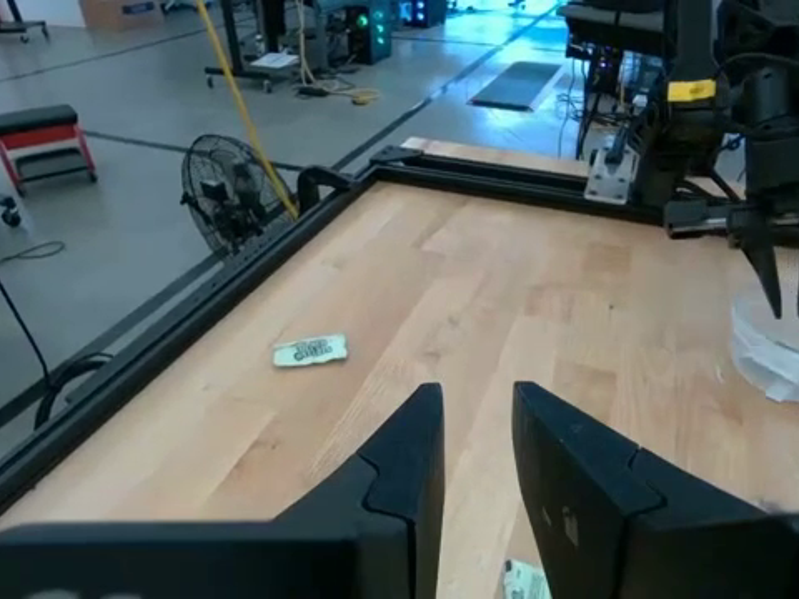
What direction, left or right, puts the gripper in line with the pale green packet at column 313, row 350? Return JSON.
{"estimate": "left"}
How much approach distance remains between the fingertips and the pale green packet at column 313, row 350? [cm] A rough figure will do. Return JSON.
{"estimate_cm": 32}
